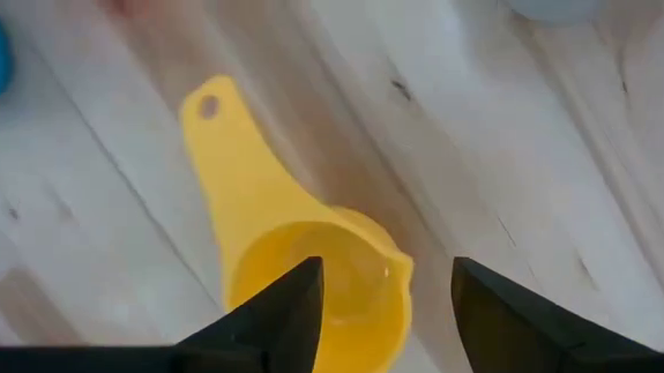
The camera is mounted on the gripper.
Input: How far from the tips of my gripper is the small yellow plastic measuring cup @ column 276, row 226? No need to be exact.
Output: 0.06m
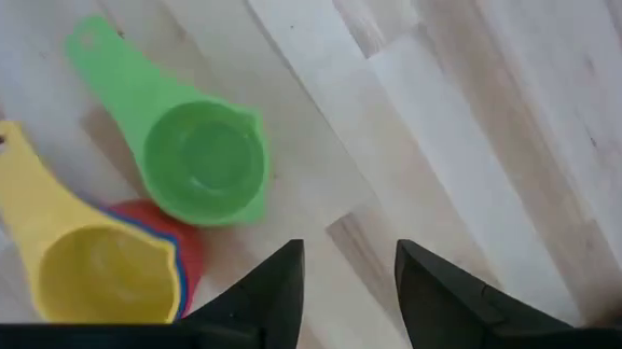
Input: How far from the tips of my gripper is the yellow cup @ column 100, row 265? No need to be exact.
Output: 0.19m
